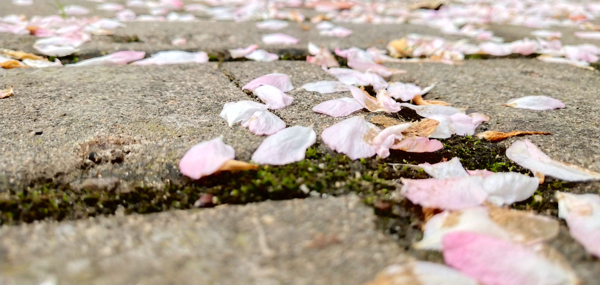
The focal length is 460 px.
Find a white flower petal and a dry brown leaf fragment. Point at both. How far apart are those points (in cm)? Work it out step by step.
White flower petal: pixel (285, 146), depth ≈ 9.0 cm
Dry brown leaf fragment: pixel (506, 135), depth ≈ 10.2 cm
Gap across the image ≈ 4.9 cm
Depth gap = 10.2 - 9.0 = 1.2 cm
Straight-line distance = sqrt(gap across the image^2 + depth gap^2) = sqrt(4.9^2 + 1.2^2) = 5.0 cm
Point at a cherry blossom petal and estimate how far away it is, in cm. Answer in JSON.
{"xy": [444, 192], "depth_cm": 8.1}
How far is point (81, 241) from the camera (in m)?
0.068
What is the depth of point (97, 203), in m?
0.079
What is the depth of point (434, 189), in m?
0.082
